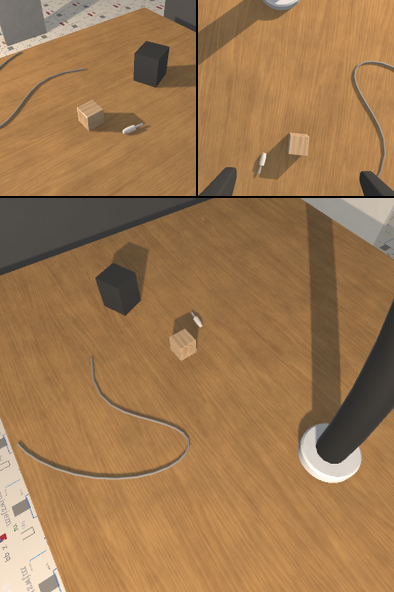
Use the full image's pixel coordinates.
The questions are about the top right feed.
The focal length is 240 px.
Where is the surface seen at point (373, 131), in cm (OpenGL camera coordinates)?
(15.2, -6.6, -48.2)

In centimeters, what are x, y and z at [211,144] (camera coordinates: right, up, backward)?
(-16.6, -9.2, -45.6)

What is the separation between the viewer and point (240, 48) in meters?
0.462

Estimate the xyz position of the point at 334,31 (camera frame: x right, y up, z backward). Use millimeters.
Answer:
(75, 133, -477)

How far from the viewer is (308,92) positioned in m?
0.473

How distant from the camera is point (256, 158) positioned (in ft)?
1.520

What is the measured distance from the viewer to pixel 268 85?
46.6 cm

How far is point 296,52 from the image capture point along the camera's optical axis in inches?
18.55

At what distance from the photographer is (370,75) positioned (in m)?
0.483

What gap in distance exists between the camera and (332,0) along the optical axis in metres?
0.478

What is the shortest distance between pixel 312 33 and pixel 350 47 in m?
0.080

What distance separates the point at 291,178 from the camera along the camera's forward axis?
469 millimetres

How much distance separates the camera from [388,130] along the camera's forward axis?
0.485 meters
